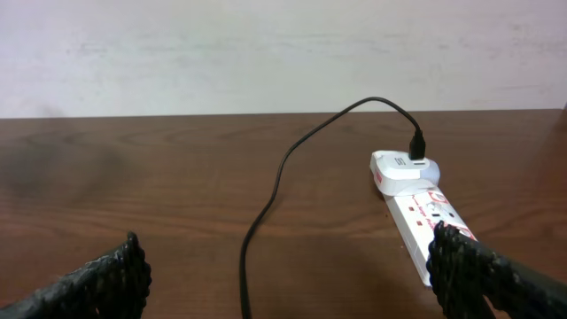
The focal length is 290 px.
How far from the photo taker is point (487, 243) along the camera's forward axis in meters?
0.304

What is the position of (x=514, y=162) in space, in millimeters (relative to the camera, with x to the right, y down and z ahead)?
(355, 7, 432)

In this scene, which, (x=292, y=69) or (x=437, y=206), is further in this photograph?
(x=292, y=69)

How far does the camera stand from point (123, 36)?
546mm

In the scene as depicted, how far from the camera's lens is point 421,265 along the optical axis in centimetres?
26.8

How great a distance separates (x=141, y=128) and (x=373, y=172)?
1.514 ft

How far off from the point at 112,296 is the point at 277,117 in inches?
21.27

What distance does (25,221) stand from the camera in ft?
1.167

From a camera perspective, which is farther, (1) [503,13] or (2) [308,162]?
(1) [503,13]

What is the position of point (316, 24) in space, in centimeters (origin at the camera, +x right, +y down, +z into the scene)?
(6.6, -24.6, 52.8)

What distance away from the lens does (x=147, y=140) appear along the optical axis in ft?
1.753

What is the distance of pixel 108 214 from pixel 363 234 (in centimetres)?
31.4

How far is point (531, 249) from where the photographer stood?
29.5 centimetres

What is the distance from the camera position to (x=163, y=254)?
0.305 m

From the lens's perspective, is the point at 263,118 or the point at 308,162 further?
the point at 263,118

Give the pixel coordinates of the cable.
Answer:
(264, 213)

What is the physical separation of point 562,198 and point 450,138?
175mm

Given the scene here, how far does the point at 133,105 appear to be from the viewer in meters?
0.620
